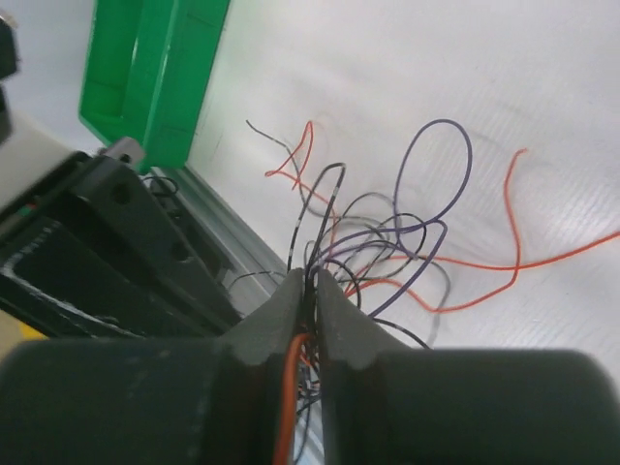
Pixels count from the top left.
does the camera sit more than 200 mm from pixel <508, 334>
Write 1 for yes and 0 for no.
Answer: 1
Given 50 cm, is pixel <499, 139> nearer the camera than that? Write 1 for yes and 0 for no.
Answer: 1
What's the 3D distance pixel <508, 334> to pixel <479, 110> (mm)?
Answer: 146 mm
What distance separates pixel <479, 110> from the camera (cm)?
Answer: 24.9 cm
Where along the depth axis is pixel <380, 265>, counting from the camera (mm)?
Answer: 297 mm
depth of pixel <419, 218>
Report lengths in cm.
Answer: 27.5 cm
